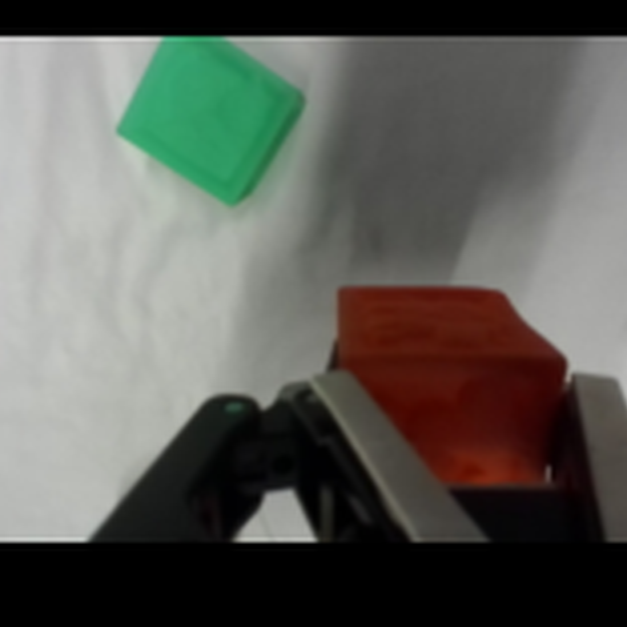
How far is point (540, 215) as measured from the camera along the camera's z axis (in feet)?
0.843

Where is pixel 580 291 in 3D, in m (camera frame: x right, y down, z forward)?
(0.150, -0.013, 0.270)

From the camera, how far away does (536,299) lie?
0.272 meters

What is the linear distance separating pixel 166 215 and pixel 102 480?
17.7 centimetres

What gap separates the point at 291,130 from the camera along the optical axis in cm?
24.6

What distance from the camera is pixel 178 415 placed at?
0.984ft

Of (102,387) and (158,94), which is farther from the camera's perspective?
(102,387)

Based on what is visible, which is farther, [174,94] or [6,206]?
[6,206]

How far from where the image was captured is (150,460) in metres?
0.310

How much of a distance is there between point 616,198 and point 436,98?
0.112 meters

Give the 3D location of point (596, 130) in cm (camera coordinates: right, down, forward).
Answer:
(14.5, -9.4, 24.3)

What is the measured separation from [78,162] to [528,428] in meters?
0.245

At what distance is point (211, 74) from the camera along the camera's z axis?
191 millimetres

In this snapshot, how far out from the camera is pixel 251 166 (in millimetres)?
205

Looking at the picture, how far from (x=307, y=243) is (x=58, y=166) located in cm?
13.6

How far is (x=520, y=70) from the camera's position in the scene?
235mm

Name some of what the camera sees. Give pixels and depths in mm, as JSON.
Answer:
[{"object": "green cube", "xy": [211, 118], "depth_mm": 197}]

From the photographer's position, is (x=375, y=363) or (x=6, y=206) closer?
(x=375, y=363)
